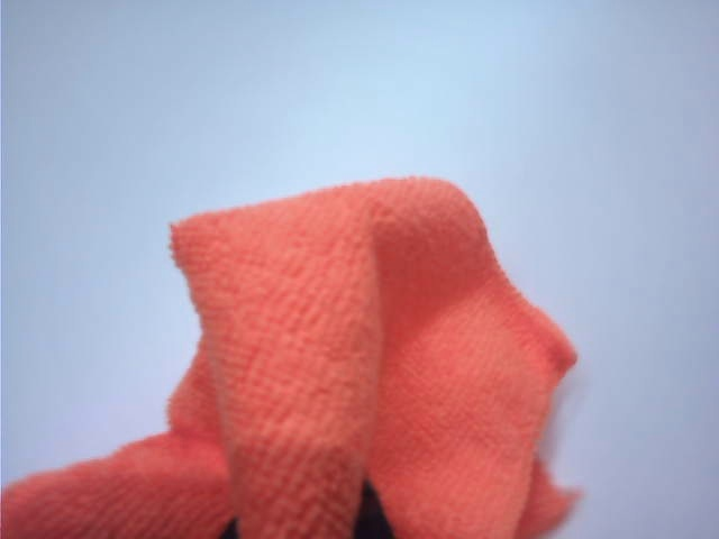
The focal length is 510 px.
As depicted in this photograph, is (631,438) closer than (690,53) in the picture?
Yes

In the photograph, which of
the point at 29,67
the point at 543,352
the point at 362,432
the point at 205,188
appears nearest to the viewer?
the point at 362,432

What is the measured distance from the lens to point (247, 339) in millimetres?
77

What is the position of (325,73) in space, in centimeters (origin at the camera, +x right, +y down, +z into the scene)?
(-1.7, -7.5, 19.3)

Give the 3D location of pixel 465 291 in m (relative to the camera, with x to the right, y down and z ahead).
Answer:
(0.023, 0.005, 0.122)

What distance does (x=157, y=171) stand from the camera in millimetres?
171

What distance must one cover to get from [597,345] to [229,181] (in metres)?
0.126

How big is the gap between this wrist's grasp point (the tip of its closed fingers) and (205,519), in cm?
2.6

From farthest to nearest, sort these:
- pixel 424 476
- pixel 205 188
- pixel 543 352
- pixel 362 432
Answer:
pixel 205 188 → pixel 543 352 → pixel 424 476 → pixel 362 432

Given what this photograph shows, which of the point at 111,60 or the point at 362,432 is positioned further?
the point at 111,60

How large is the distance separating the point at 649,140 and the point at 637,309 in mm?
68

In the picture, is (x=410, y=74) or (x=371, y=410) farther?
(x=410, y=74)

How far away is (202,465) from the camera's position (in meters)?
0.107

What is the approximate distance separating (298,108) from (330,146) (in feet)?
0.069

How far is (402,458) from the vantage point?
109 millimetres

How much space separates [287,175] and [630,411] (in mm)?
126

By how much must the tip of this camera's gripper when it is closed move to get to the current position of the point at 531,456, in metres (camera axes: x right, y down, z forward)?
(0.047, 0.005, 0.023)

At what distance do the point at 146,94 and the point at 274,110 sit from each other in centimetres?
4.7

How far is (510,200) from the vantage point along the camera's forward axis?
17.0 cm

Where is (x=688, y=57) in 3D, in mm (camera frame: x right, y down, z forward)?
(126, -84, 202)

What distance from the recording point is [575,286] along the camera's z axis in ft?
0.513

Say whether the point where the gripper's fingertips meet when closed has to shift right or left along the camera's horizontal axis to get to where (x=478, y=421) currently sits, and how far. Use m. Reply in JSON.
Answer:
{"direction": "right", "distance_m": 0.033}

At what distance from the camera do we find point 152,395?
13.9cm

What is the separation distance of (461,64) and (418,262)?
0.122m

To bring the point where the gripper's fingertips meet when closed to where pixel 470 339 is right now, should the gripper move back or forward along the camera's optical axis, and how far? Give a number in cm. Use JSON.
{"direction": "forward", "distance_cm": 2.6}

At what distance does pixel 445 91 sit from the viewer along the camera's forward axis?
0.191 metres

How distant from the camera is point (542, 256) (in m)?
0.161
